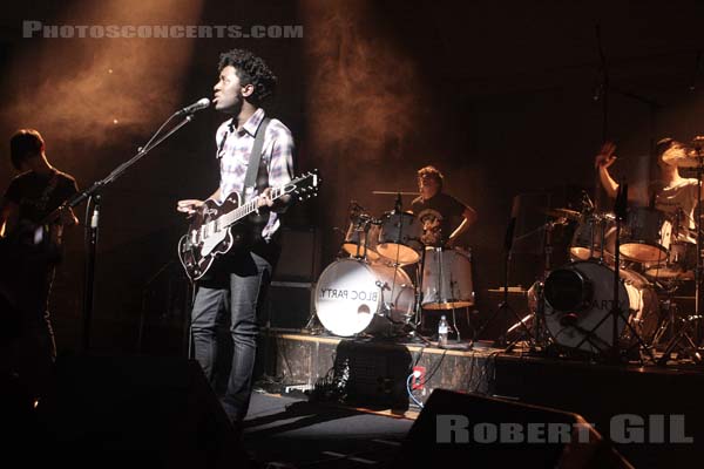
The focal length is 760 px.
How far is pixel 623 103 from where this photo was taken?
8.86m

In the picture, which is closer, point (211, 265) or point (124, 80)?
point (211, 265)

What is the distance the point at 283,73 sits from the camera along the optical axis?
9.51 metres

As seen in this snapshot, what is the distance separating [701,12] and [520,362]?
4.71 metres

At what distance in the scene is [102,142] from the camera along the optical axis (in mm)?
8789

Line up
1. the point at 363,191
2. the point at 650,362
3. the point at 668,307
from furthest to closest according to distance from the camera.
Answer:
the point at 363,191 > the point at 668,307 > the point at 650,362

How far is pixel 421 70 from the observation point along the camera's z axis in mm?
9781

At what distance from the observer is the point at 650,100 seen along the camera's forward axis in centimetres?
864

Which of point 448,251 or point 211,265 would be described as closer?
point 211,265

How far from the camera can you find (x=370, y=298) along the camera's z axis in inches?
281

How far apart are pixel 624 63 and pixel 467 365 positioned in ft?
14.9

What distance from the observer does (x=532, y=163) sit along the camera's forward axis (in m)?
9.45

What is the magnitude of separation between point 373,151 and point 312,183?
5502 millimetres

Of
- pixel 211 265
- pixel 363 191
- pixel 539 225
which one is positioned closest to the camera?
pixel 211 265

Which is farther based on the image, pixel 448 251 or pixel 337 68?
pixel 337 68

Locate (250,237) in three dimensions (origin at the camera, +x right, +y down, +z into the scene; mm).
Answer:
(-596, 17, 4492)

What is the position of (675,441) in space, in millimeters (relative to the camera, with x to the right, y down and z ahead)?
(2052, 1315, 4855)

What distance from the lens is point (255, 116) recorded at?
4.73 metres

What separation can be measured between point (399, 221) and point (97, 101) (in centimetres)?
371

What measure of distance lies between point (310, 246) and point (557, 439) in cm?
621

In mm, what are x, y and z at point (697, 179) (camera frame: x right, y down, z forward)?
(2912, -460, 6445)

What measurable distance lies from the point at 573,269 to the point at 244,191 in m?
2.86

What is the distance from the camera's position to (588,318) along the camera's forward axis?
604 centimetres
